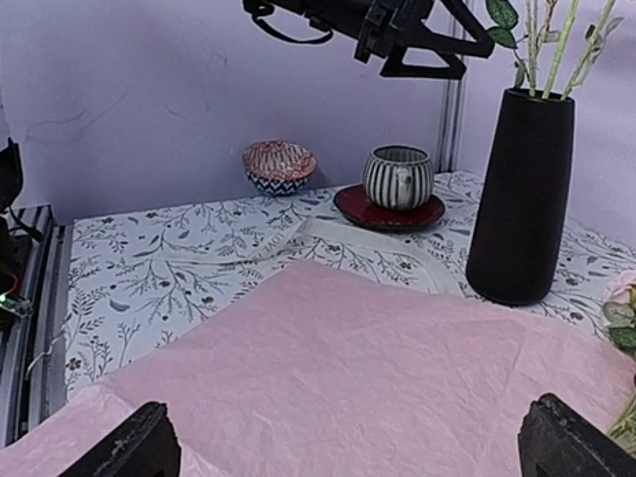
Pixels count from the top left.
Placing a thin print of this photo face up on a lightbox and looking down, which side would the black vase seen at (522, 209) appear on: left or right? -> right
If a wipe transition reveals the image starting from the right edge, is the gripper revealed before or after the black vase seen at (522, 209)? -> after
